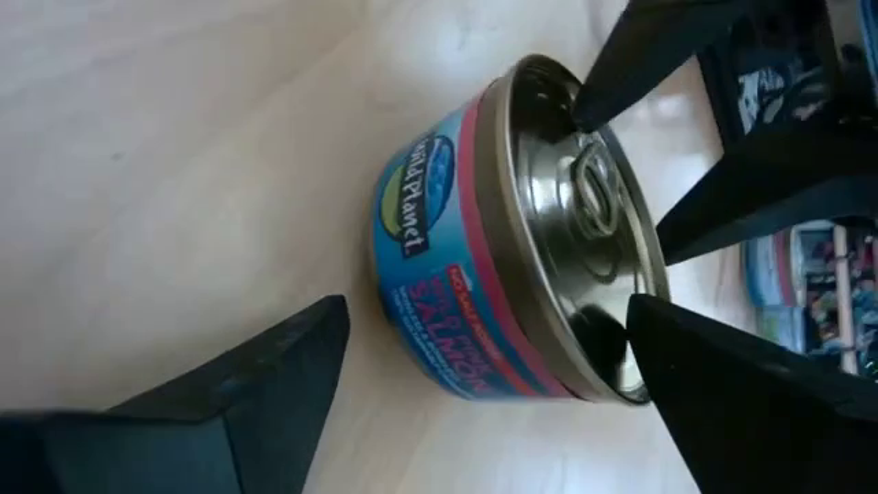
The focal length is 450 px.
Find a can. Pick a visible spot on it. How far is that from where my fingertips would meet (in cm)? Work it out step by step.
Where the fingertips would meet: pixel (480, 321), depth ≈ 10.9 cm
Can: pixel (516, 251), depth ≈ 8.4 cm
Ahead = object depth - fingertip depth = 8.4 - 10.9 = -2.5 cm
Right of the fingertips ≈ 0.4 cm
Down from the fingertips ≈ -1.7 cm
Straight-line distance = sqrt(ahead^2 + right^2 + down^2) = sqrt((-2.5)^2 + 0.4^2 + (-1.7)^2) = 3.0 cm
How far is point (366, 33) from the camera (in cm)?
11.9
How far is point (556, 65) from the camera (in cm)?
11.4
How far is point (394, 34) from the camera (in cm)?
12.7
